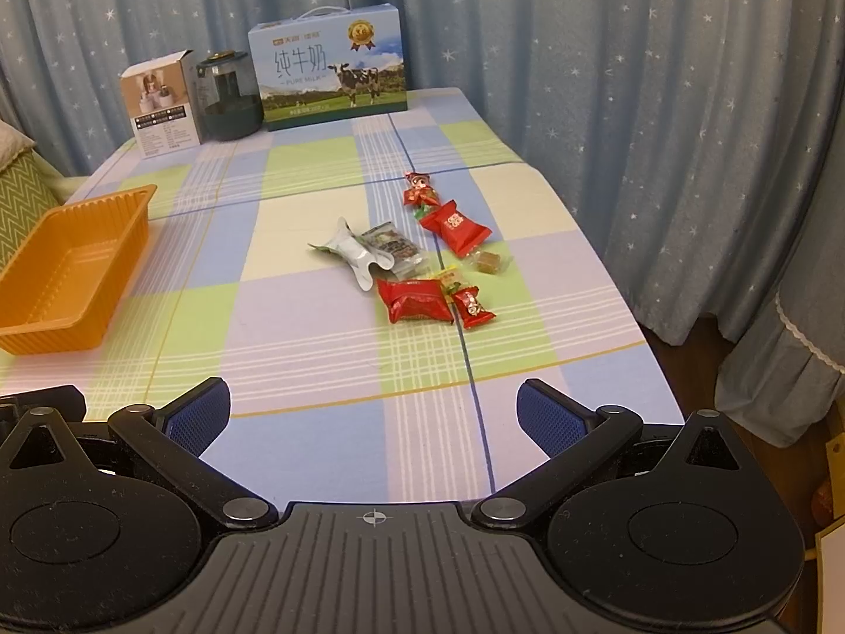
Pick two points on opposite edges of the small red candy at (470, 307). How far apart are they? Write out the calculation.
Physical span ≈ 3.9 cm
Opposite edges: (459, 288), (481, 325)
Span in pixels = √((481 − 459)² + (325 − 288)²) = 43 px
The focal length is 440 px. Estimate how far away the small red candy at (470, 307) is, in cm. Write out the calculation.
Depth = focal length × physical span ÷ span in pixels = 440 × 3.9 ÷ 43 = 39.9 cm
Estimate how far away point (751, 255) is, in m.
0.957
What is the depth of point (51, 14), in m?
0.957
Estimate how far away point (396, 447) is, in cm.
30.9
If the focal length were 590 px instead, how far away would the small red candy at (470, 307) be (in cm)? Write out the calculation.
Depth = focal length × physical span ÷ span in pixels = 590 × 3.9 ÷ 43 = 53.5 cm
